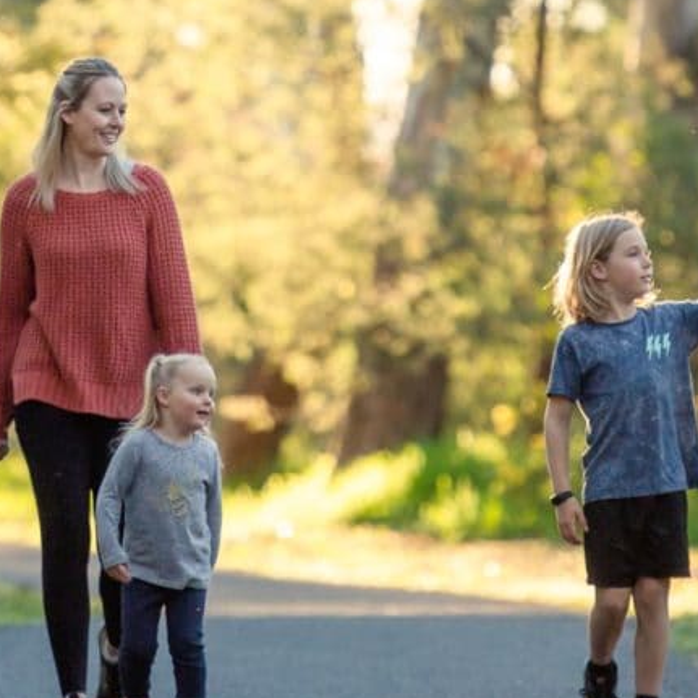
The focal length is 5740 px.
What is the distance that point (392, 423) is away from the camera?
56405 millimetres

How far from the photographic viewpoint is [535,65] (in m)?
49.8

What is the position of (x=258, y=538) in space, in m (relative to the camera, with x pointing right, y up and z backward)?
(-0.83, -1.72, -52.34)

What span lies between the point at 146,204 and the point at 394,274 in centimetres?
3623

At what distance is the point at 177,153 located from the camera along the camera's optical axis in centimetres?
6022

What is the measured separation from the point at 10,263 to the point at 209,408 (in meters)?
0.91

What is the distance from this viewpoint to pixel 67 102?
1742 centimetres

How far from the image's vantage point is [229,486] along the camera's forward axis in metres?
64.9

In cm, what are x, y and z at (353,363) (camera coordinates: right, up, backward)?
(5, -14, -5585)

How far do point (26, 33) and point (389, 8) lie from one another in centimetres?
486

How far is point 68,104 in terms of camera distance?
17.4 meters

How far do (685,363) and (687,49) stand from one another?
3556 cm

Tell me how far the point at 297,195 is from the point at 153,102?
679 centimetres

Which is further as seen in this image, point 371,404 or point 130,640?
point 371,404

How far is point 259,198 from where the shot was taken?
55.4m

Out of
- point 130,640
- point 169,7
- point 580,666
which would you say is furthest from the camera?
point 169,7

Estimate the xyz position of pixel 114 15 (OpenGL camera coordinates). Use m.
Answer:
(-2.47, 3.51, -60.30)

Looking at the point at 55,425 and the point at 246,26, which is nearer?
the point at 55,425

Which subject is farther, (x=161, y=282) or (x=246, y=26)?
(x=246, y=26)

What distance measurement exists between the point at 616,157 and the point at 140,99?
12.9 m

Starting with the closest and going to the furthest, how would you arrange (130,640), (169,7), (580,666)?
(130,640) → (580,666) → (169,7)

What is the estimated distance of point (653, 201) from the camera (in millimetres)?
47865

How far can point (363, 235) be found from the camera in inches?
2100
